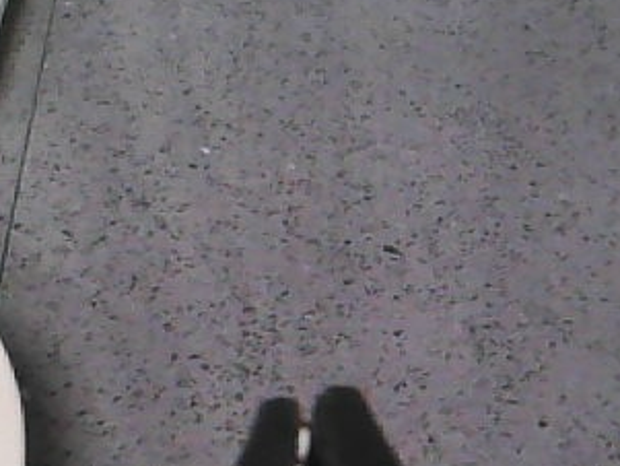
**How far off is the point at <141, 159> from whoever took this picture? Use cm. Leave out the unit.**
36.0

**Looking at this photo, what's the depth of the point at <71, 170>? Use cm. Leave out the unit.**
35.8

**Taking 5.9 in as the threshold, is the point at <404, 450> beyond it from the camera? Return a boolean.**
true

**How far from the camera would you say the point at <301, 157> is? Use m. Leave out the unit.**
0.360

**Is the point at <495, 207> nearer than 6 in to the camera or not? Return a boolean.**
false

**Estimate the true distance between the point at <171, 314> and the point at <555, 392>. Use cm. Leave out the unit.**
11.5

